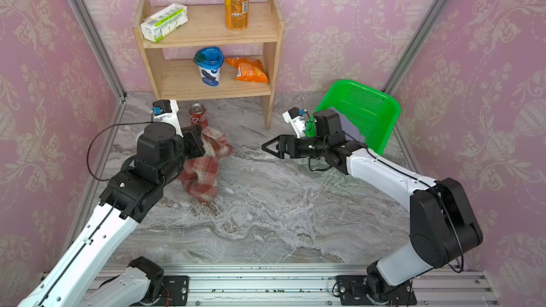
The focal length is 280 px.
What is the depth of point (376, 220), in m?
0.88
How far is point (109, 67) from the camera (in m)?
1.12
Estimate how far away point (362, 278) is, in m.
0.77
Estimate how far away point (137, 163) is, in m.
0.51
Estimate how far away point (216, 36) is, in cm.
77.5
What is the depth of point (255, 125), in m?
1.13
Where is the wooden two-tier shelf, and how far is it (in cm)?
(173, 81), 97.3 cm
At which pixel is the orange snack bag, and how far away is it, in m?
(251, 69), 0.923 m
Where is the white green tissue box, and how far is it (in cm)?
(156, 27), 73.1 cm
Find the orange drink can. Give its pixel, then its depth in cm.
(237, 0), 70.9 cm
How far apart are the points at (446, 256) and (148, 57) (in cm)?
79.3
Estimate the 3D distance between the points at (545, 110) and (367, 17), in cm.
54.5
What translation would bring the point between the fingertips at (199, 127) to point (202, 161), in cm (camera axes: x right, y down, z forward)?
0.3, 9.4, 3.7
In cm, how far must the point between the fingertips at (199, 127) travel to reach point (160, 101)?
14.8
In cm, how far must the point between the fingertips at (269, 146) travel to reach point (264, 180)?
17.2
